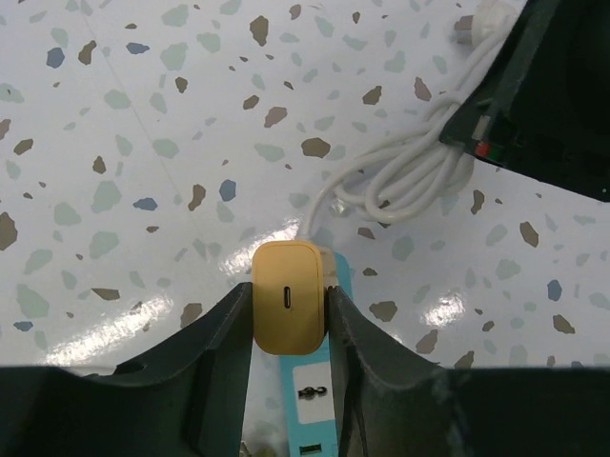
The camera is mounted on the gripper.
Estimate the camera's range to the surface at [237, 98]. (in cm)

27.4 centimetres

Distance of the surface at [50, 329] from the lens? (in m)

0.239 metres

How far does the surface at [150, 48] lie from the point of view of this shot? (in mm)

272 millimetres

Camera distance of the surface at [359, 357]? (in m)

0.078 metres

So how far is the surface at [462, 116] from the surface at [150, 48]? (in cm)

22.6 centimetres

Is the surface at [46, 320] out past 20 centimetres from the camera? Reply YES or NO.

YES

